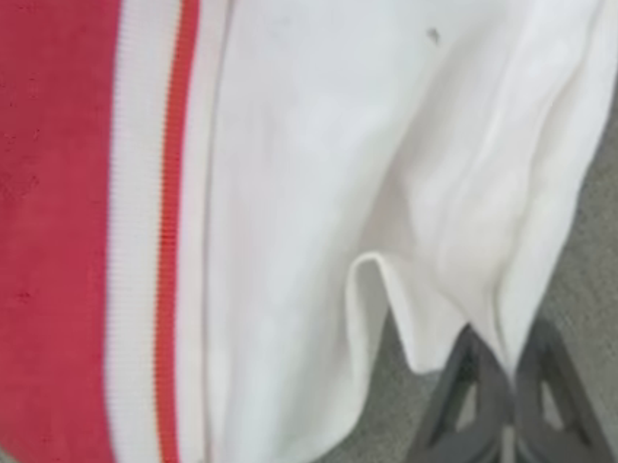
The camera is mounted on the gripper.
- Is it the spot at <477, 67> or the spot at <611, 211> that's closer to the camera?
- Looks like the spot at <477, 67>.
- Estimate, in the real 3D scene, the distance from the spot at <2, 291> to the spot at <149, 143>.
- Roughly 0.037 m in a straight line.
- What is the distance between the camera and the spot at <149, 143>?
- 0.138 m or so.
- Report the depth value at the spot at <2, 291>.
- Estimated at 0.141 m.
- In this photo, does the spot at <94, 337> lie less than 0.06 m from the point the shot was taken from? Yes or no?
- no
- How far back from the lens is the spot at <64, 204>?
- Close to 0.140 m.
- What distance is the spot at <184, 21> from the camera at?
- Around 0.137 m.
